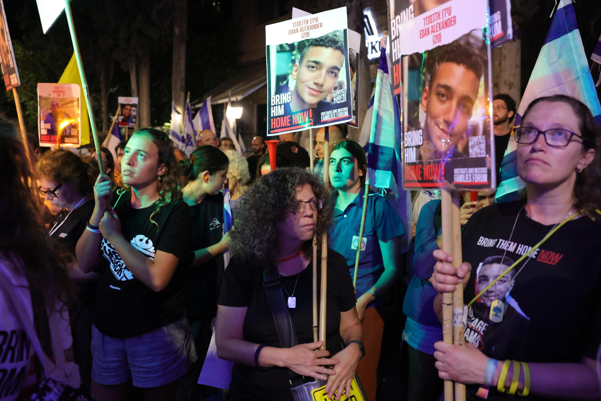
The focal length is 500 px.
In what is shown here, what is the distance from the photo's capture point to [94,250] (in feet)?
9.58

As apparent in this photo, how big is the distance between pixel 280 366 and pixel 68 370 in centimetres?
99

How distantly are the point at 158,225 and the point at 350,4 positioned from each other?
7549mm

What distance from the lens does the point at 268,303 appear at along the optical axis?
236 centimetres

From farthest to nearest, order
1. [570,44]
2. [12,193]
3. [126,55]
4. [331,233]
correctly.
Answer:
[126,55] → [331,233] → [570,44] → [12,193]

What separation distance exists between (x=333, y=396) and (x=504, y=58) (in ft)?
27.5

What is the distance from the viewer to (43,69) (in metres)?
19.5

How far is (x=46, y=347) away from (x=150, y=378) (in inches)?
58.7

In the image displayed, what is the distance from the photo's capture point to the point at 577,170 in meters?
1.86

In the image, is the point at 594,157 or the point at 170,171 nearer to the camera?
the point at 594,157

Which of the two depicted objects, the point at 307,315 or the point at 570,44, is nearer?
the point at 307,315

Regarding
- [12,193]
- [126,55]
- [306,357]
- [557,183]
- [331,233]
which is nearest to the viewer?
[12,193]

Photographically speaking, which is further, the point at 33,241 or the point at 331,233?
the point at 331,233

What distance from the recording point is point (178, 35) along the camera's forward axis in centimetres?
1648

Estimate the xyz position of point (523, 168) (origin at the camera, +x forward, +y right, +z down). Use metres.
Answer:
(1.87, 0.84, -0.12)

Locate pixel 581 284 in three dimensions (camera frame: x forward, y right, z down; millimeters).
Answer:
(1646, 930, 276)

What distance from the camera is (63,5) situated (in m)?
2.77

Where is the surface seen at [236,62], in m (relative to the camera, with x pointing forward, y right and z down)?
(22.15, -2.85, -6.10)

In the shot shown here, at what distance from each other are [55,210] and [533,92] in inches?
137

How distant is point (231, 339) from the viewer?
2.33 metres

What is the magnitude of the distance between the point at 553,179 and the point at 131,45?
59.0 ft

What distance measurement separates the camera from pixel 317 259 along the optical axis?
2605 millimetres

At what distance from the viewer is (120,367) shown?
2.87m
